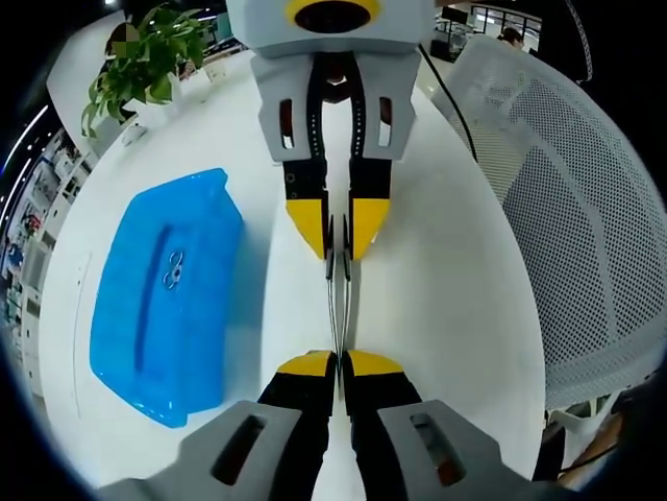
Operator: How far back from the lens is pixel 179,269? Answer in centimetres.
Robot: The camera is separated from pixel 179,269 by 15.3 centimetres.
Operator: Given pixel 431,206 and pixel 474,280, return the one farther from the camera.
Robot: Of pixel 431,206 and pixel 474,280, the more remote from the camera is pixel 431,206.
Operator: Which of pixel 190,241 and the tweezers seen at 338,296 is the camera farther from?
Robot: Given pixel 190,241 and the tweezers seen at 338,296, the farther one from the lens is pixel 190,241.
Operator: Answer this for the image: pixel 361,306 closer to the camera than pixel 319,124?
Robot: no
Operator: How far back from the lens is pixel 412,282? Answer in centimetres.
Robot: Pixel 412,282 lies at roughly 14.2 centimetres from the camera.
